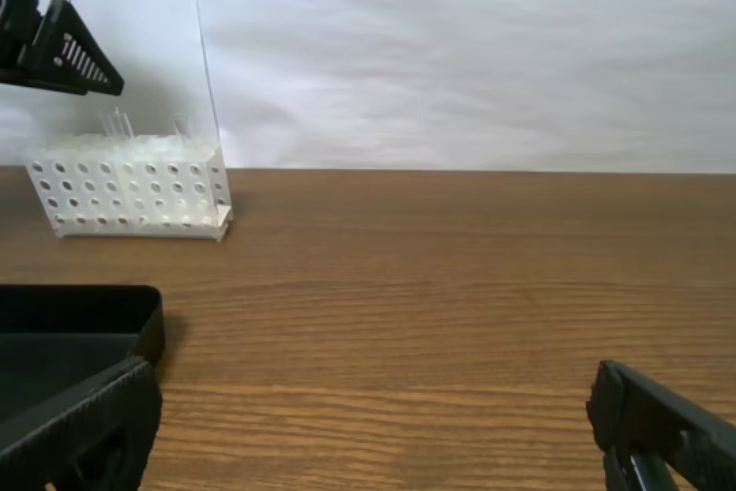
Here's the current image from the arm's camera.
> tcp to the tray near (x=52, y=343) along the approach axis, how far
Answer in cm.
Estimated 15.6 centimetres.
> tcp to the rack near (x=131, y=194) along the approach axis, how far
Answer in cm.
Estimated 31.7 centimetres.
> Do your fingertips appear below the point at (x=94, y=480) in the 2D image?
No.
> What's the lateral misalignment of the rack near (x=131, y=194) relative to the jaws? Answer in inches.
It comes to 10.5 inches left.
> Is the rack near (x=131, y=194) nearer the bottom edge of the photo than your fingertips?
No.
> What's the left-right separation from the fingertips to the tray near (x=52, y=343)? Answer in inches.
About 10.1 inches left, I think.
